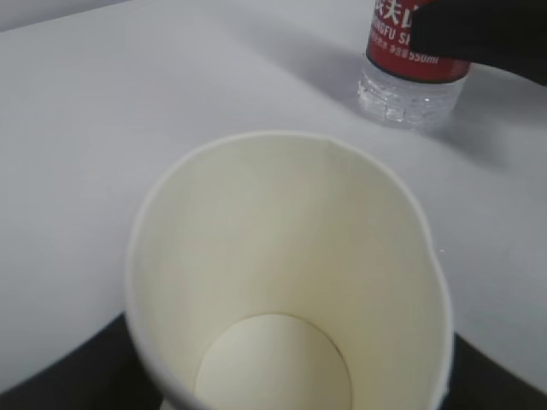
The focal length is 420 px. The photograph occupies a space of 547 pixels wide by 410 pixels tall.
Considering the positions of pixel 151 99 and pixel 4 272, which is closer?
pixel 4 272

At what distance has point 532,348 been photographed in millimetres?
169

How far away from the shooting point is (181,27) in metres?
0.341

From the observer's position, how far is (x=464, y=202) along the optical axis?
227 millimetres

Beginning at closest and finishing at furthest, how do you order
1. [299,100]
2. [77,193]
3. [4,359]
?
[4,359] < [77,193] < [299,100]

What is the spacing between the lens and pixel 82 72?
0.273 meters

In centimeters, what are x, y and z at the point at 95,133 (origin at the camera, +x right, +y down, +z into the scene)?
(-10.0, -3.3, 23.3)

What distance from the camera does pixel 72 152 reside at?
0.722 ft

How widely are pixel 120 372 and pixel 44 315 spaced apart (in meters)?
0.102

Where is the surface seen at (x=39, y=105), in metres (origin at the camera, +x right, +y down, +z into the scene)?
(-0.136, -0.050, 0.243)

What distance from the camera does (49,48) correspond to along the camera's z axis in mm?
286

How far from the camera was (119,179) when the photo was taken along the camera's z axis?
0.211 metres

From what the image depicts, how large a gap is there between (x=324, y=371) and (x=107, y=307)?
8.5 cm

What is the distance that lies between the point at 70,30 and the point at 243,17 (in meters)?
0.143

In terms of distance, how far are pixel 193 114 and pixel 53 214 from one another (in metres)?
0.103

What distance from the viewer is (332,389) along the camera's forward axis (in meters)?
0.146

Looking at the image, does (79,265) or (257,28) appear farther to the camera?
(257,28)
